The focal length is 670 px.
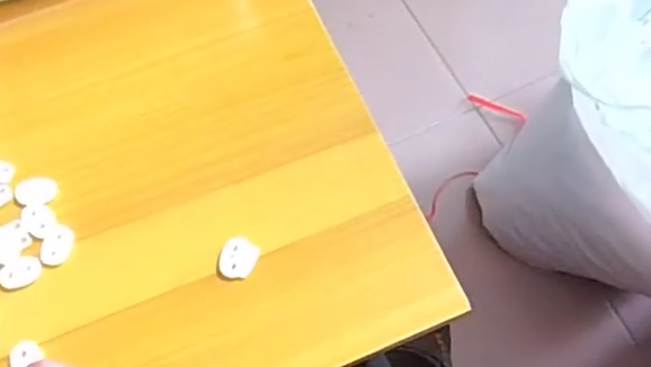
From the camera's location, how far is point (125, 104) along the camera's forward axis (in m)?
0.425

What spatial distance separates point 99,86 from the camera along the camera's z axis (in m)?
0.430

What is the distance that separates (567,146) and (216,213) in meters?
0.510

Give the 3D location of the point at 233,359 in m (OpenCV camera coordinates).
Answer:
(-0.049, 0.093, 0.354)

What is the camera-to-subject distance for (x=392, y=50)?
3.374 ft

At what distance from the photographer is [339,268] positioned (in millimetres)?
376

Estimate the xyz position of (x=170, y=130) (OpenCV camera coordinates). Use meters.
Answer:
(-0.097, -0.033, 0.417)

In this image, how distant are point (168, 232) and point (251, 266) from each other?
0.055m

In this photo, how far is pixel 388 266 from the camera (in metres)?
0.374

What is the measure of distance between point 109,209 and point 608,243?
1.785ft

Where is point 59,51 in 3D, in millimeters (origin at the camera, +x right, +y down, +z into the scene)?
(-177, -88, 444)

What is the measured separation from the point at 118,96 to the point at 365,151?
0.162 metres

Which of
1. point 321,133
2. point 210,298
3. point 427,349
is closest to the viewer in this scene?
point 210,298

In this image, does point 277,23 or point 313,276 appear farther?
point 277,23

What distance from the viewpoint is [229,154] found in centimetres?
40.9

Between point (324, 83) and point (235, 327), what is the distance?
0.162 metres

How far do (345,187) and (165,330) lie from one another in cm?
13.0

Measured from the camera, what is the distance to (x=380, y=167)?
15.72 inches

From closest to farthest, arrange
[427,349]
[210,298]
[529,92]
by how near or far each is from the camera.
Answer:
[210,298], [427,349], [529,92]

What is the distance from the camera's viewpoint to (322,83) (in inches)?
16.72

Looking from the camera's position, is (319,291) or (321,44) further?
(321,44)

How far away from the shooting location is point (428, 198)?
0.940 m

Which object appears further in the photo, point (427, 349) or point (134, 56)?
point (427, 349)
